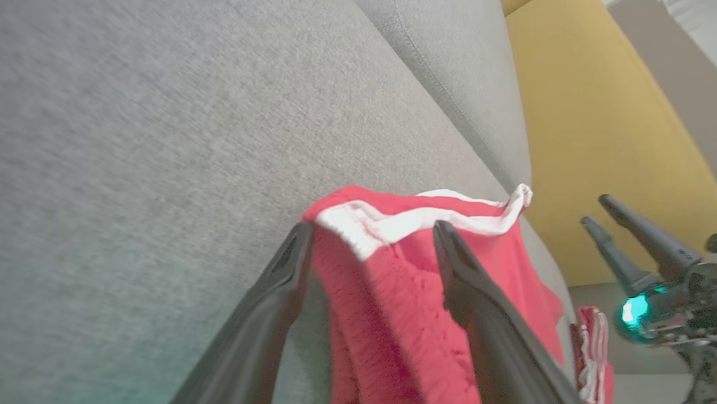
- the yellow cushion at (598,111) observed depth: 0.759 meters
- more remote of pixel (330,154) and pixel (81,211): pixel (330,154)
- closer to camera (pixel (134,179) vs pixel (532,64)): pixel (134,179)
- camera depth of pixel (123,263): 0.090 meters
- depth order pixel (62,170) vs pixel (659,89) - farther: pixel (659,89)
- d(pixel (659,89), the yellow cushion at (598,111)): 0.165 meters
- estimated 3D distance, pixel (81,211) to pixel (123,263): 0.018 meters
